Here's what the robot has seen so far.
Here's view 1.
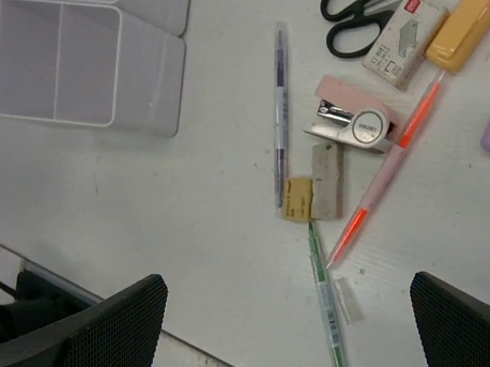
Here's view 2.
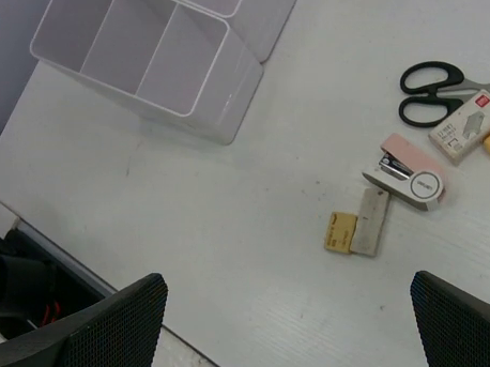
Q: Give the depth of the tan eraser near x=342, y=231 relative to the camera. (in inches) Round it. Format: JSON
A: {"result_in": 14}
